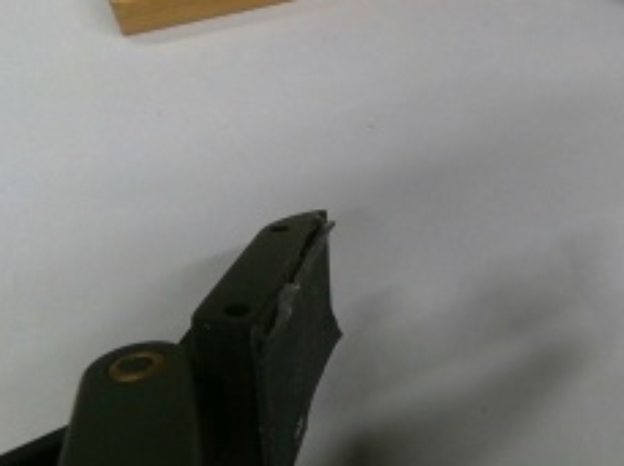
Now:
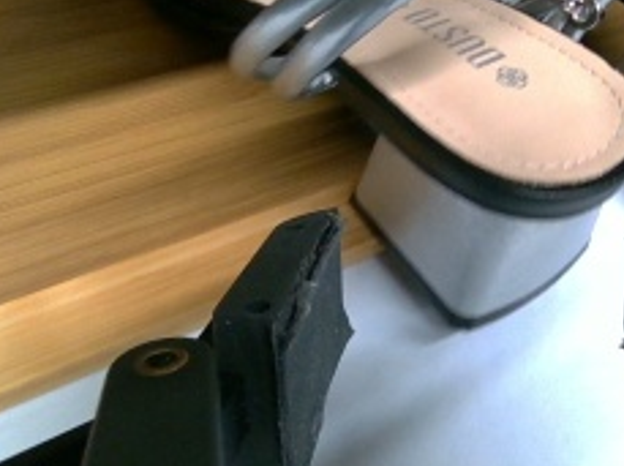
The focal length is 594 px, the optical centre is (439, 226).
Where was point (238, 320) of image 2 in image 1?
on the gripper
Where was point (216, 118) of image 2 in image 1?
out of view
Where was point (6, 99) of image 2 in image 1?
out of view
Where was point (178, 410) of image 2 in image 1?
on the gripper
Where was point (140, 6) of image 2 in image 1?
out of view
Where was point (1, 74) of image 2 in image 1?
out of view
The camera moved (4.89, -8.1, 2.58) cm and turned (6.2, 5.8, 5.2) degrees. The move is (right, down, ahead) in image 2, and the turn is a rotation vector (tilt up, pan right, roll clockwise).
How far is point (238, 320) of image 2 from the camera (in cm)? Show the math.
Same point in image 1: it moves with the camera, so can't triangulate
Depth by eye ≈ 7.1 cm
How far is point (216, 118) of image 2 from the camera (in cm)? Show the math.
Same point in image 1: out of view, so can't triangulate
Depth by eye ≈ 17.7 cm
